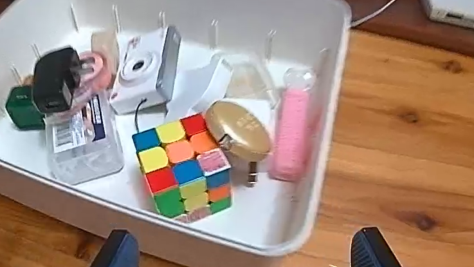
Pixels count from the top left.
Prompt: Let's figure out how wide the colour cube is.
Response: 2.1 inches or so.

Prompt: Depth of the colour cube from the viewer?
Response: Depth: 9.9 inches.

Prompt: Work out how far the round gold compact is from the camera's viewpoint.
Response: About 10.4 inches from the camera.

